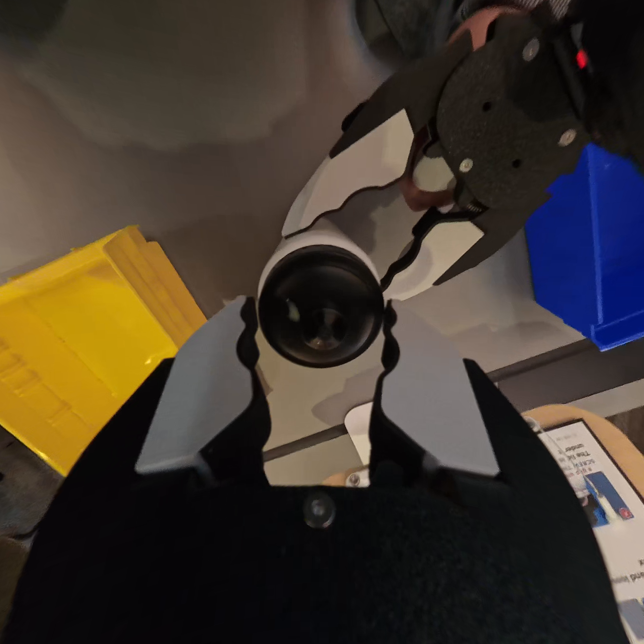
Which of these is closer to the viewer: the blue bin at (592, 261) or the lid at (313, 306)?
The lid.
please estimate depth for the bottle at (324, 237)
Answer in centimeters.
14.5 cm.
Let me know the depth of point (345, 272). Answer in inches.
5.0 in.
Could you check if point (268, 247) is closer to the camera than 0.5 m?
Yes.
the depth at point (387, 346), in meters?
0.100 m.
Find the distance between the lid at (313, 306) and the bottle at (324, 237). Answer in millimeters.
42 mm.
